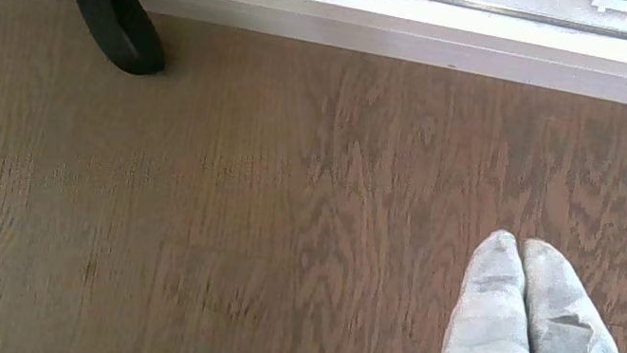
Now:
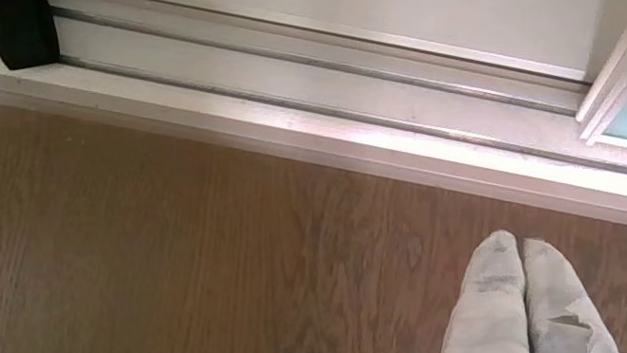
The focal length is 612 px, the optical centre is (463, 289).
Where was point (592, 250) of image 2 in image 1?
[602, 131]
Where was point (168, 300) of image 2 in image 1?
[185, 178]
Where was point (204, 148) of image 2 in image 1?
[220, 30]
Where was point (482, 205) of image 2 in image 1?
[495, 86]
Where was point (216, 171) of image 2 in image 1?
[233, 52]
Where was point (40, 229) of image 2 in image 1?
[58, 109]
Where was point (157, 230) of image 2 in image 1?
[175, 109]
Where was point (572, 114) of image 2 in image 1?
out of view
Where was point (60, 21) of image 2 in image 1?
out of view
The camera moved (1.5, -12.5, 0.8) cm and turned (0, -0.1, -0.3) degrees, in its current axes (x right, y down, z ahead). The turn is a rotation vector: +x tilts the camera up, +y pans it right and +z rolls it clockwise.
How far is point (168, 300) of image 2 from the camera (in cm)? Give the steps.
Match in image 1: (185, 178)
Lens distortion: small
Without the rotation = (185, 178) rotated by (0, 0.1, 0.3) degrees = (187, 177)
Parallax in y = 177 - 300 = -123 px
Pixels from centre = 177 - 289 = -112 px
Depth = (focal length × move down - pixels from centre × move ahead) / parallax = (612 × (-12.5) - (-112) × 0.8) / (-123) = (-7650 - (-89.6)) / (-123) = -7560.4 / (-123) = 61.5 cm
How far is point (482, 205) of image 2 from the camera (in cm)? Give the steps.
Match in image 1: (495, 86)
Lens distortion: small
Without the rotation = (495, 86) rotated by (0, 0.1, 0.3) degrees = (497, 86)
Parallax in y = 86 - 205 = -119 px
Pixels from centre = 86 - 289 = -203 px
Depth = (focal length × move down - pixels from centre × move ahead) / parallax = (612 × (-12.5) - (-203) × 0.8) / (-119) = (-7650 - (-162.4)) / (-119) = -7487.6 / (-119) = 62.9 cm
